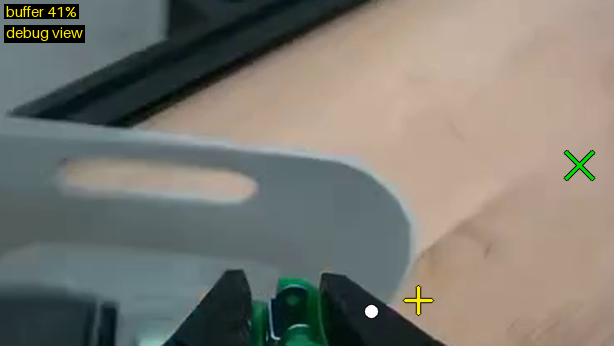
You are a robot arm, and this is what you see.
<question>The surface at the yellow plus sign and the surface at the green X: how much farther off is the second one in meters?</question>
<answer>0.05</answer>
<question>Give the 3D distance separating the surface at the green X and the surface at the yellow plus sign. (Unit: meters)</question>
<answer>0.11</answer>
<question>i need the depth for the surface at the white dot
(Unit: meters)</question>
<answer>0.09</answer>
